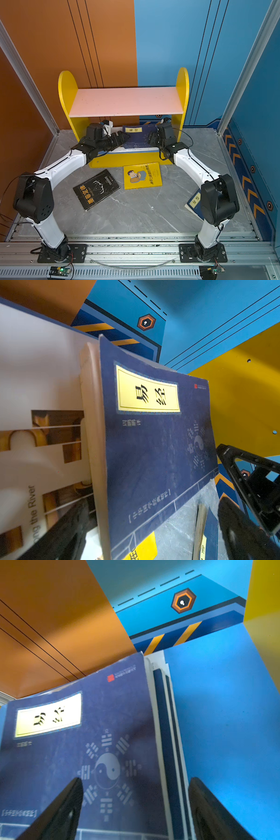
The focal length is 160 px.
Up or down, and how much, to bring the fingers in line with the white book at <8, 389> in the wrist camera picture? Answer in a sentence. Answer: That's 5.8 cm up, gripper frame.
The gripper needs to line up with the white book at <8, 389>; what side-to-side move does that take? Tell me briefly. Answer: Best guess: 9.0 cm to the left.
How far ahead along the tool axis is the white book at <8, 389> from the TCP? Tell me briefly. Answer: 3.5 cm in the pointing direction.
